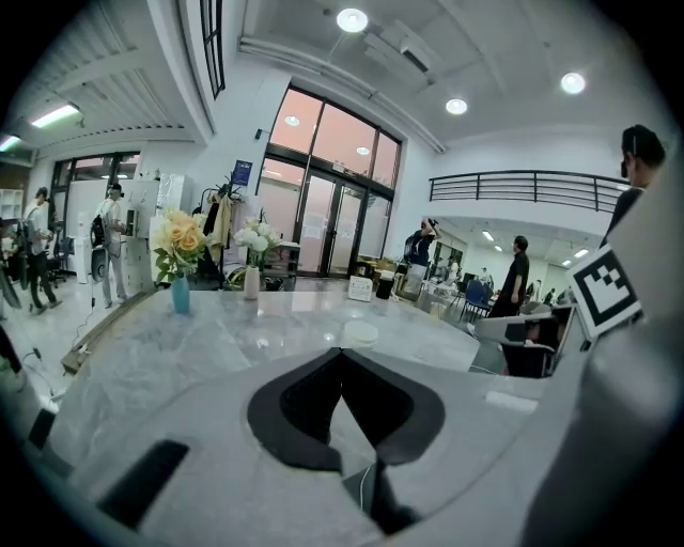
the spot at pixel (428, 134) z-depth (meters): 3.750
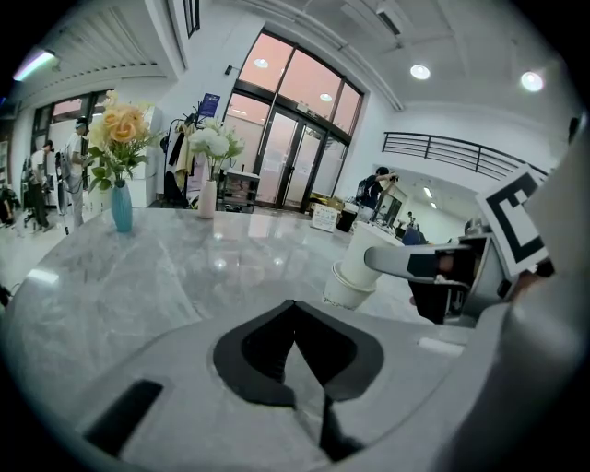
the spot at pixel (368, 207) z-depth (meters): 2.287
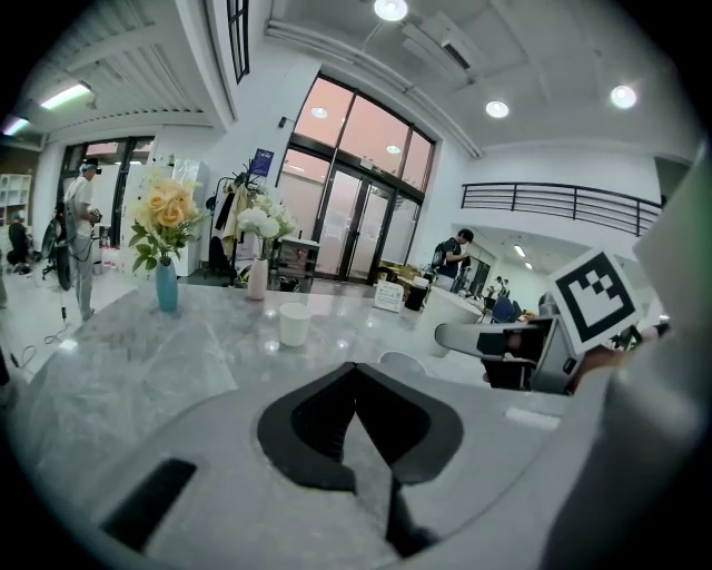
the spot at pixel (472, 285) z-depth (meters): 5.746
